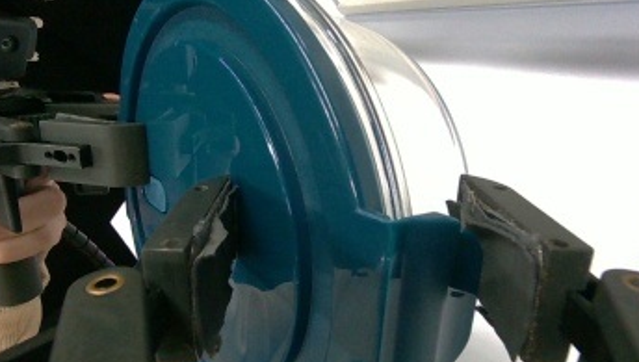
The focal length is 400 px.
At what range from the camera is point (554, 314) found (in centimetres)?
6.8

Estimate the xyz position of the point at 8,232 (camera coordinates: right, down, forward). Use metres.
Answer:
(-0.170, 0.028, 0.214)

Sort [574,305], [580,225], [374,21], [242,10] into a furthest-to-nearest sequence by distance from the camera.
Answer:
[374,21]
[580,225]
[242,10]
[574,305]

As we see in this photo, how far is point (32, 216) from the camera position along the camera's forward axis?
8.62 inches

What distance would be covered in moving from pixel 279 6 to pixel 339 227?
0.148 feet

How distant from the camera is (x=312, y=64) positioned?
0.076 metres

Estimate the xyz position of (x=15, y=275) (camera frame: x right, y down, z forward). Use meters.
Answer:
(-0.176, 0.055, 0.228)

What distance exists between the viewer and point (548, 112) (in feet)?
0.695

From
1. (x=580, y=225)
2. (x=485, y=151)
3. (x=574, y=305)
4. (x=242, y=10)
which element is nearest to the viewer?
(x=574, y=305)

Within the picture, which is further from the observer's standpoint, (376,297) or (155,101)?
(155,101)

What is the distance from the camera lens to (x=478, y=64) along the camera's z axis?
253 millimetres

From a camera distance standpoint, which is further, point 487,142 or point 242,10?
point 487,142

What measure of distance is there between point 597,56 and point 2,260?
1.104ft

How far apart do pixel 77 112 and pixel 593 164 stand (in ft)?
0.829

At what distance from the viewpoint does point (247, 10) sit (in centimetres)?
8.6

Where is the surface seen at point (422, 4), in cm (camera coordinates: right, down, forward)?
(7.4, -12.7, 29.2)

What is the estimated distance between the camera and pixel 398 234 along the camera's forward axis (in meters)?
0.068

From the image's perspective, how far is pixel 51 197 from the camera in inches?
9.03

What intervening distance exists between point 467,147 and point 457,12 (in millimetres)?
110

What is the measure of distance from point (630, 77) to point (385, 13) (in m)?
0.181

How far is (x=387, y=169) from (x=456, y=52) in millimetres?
222

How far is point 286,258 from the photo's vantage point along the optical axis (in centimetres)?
8.7

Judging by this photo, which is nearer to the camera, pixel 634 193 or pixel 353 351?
pixel 353 351
